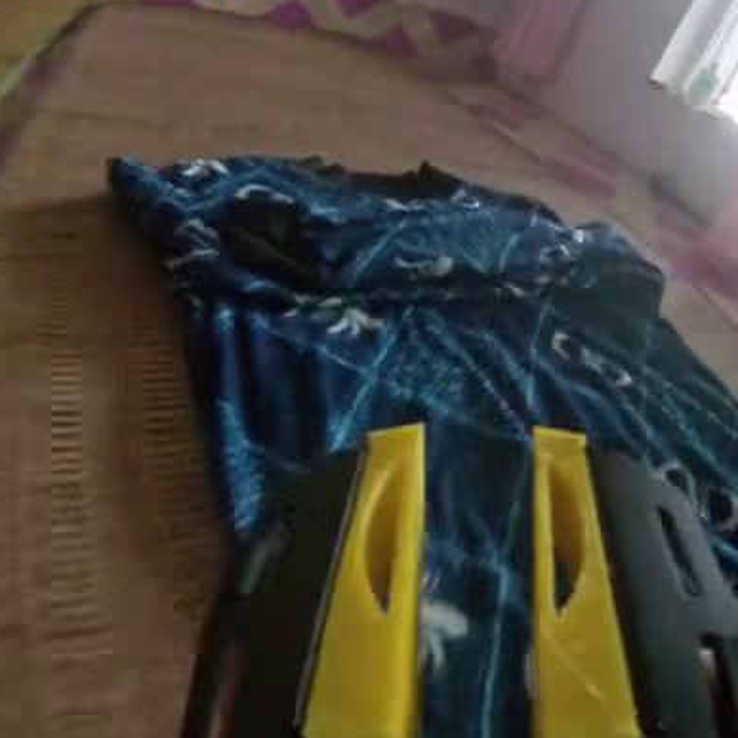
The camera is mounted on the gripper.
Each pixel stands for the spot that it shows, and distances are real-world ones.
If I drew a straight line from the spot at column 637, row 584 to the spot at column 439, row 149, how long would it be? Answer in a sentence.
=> Measured in 3D, the distance from the spot at column 637, row 584 to the spot at column 439, row 149 is 112.3 cm.
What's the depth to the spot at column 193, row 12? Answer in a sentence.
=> The camera is separated from the spot at column 193, row 12 by 172.0 cm.
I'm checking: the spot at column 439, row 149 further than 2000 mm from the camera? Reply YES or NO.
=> NO
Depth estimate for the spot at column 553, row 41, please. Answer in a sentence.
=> The spot at column 553, row 41 sits 195.2 cm from the camera.
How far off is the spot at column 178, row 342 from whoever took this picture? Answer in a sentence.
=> From the viewpoint of this photo, the spot at column 178, row 342 is 44.3 cm away.
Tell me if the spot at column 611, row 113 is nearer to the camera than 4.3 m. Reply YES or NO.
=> YES
